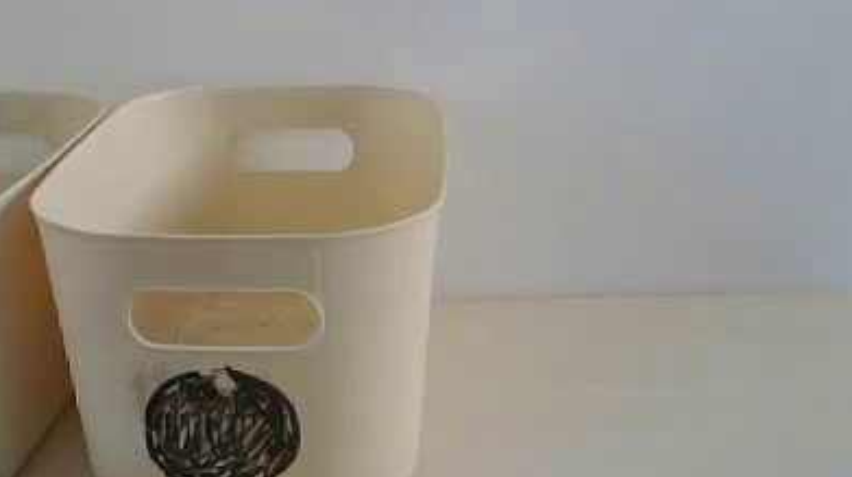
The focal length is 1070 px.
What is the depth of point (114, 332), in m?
0.44
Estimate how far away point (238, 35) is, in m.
0.62
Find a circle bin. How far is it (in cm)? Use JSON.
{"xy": [236, 369], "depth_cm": 44.5}
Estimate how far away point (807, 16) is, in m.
0.60
